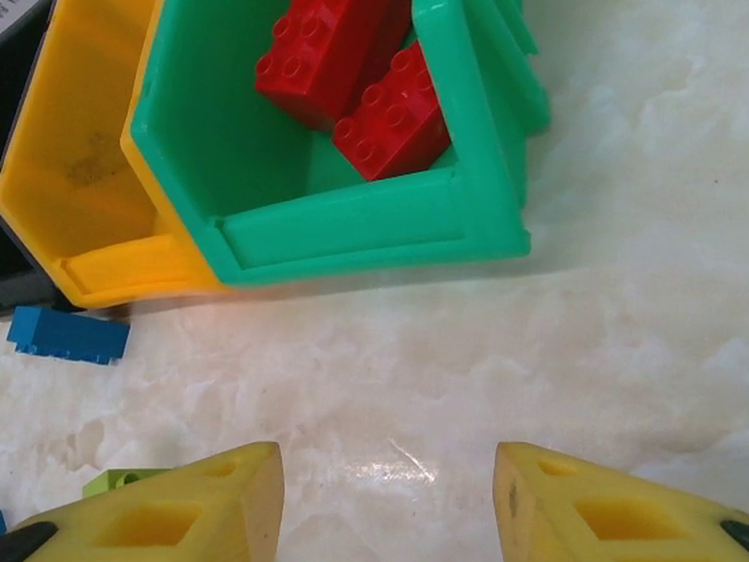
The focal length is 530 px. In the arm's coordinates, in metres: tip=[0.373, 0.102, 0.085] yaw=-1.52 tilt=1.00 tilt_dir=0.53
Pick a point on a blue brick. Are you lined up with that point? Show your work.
Blue brick: pixel (41, 332)
Going straight down, the gripper lands at: (539, 473)
Offset right in the image ~ -0.229 m
Offset up in the image ~ 0.069 m
Image right, in the arm's axes = (cos(yaw), sin(yaw)) = (cos(-1.52), sin(-1.52)) = (0.051, -0.999)
Image up, in the arm's axes = (-sin(yaw), cos(yaw)) = (0.999, 0.051)
Move = offset right * image right + offset up * image up = -0.229 * (0.051, -0.999) + 0.069 * (0.999, 0.051) = (0.057, 0.232) m
Goal = tip + move = (0.373, 0.102) + (0.057, 0.232) = (0.430, 0.334) m
Length of the move = sqrt(0.057**2 + 0.232**2) = 0.239 m
Lined up (within 0.02 m)? 0.239 >= 0.02, so no
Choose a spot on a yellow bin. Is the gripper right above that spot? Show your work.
Yellow bin: pixel (95, 217)
Going straight down, the gripper lands at: (539, 473)
Offset right in the image ~ -0.209 m
Offset up in the image ~ 0.129 m
Image right, in the arm's axes = (cos(yaw), sin(yaw)) = (cos(-1.52), sin(-1.52)) = (0.051, -0.999)
Image up, in the arm's axes = (-sin(yaw), cos(yaw)) = (0.999, 0.051)
Move = offset right * image right + offset up * image up = -0.209 * (0.051, -0.999) + 0.129 * (0.999, 0.051) = (0.118, 0.215) m
Goal = tip + move = (0.373, 0.102) + (0.118, 0.215) = (0.491, 0.317) m
Length of the move = sqrt(0.118**2 + 0.215**2) = 0.245 m
Lined up (within 0.02 m)? 0.245 >= 0.02, so no
